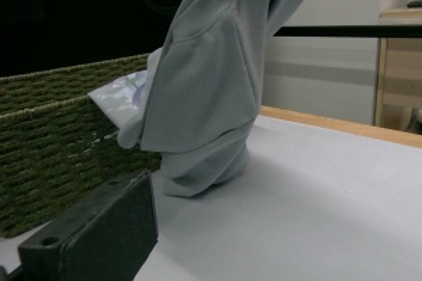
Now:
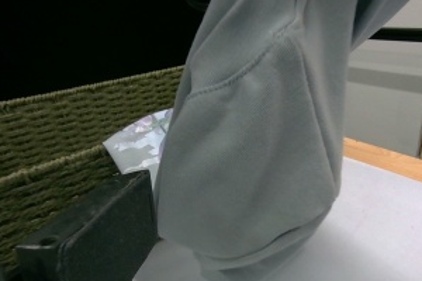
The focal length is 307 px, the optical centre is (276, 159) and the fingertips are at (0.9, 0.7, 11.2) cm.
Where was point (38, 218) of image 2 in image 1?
[39, 149]
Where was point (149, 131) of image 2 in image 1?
[124, 87]
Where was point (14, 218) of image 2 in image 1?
[21, 146]
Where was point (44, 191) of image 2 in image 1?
[43, 127]
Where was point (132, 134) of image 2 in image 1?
[111, 89]
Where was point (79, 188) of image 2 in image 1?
[70, 128]
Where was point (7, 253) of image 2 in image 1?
[15, 174]
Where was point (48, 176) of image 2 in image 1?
[46, 115]
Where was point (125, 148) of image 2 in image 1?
[106, 97]
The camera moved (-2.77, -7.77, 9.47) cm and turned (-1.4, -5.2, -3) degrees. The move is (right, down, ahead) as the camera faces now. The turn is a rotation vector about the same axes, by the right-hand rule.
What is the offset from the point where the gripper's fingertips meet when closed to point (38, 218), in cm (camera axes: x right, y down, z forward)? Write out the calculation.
Same point in image 1: (39, 149)
Lens distortion: small
With the camera's turn undone = (39, 149) rotated by (1.4, 5.2, 3) degrees = (81, 131)
Shift in y = 131 - 218 = -87 px
Pixels from centre = 131 - 159 = -28 px
Depth = (focal length * move down - pixels from centre * move ahead) / shift = (307 * (-7.77) - (-28) * 9.47) / (-87) = (-2385.39 - (-265.16)) / (-87) = -2120.23 / (-87) = 24.4 cm
Right of the camera: about -19.1 cm
Down from the camera: about 4.7 cm
From the fingertips = (right, down, depth) - fingertips = (-19.1, 4.7, 24.4) - (0.9, 0.7, 11.2) = (-20.0, 4.0, 13.2) cm
Is that point where the fingertips would close? no
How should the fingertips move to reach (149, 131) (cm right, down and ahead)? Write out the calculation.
Same point in image 1: (124, 87)
Lens distortion: small
With the camera's turn undone = (124, 87) rotated by (1.4, 5.2, 3) degrees = (160, 75)
Shift in y = 75 - 131 = -56 px
Pixels from centre = 75 - 159 = -84 px
Depth = (focal length * move down - pixels from centre * move ahead) / shift = (307 * (-7.77) - (-84) * 9.47) / (-56) = (-2385.39 - (-795.48)) / (-56) = -1589.91 / (-56) = 28.4 cm
Right of the camera = (x - centre x) * depth / focal length = (149 - 276) * 28.4 / 307 = -11.7 cm
Down from the camera = (y - centre y) * depth / focal length = (131 - 159) * 28.4 / 307 = -2.6 cm
From the fingertips = (right, down, depth) - fingertips = (-11.7, -2.6, 28.4) - (0.9, 0.7, 11.2) = (-12.6, -3.3, 17.2) cm
Is that point where the fingertips would close? no
